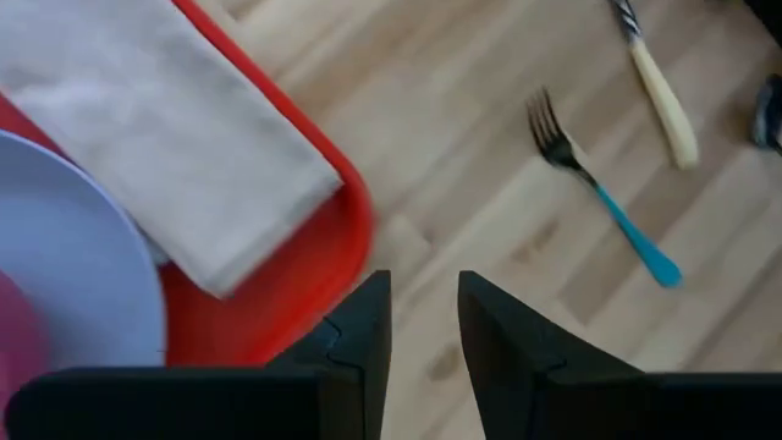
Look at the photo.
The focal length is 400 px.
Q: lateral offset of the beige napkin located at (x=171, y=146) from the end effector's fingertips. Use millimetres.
The left/right gap between the gripper fingers and the beige napkin located at (x=171, y=146) measures 162 mm left.
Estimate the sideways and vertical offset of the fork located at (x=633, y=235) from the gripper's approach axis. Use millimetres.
In the gripper's own frame, pointing the fingers straight at the fork located at (x=633, y=235) calls for a shift of 190 mm right and 67 mm down.
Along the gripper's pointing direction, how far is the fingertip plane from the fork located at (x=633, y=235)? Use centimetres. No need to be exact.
To be level with the fork located at (x=633, y=235), the gripper must still advance 21 cm.
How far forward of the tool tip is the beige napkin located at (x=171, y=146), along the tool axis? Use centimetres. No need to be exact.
The axial distance from the jaws to the beige napkin located at (x=171, y=146) is 17 cm.
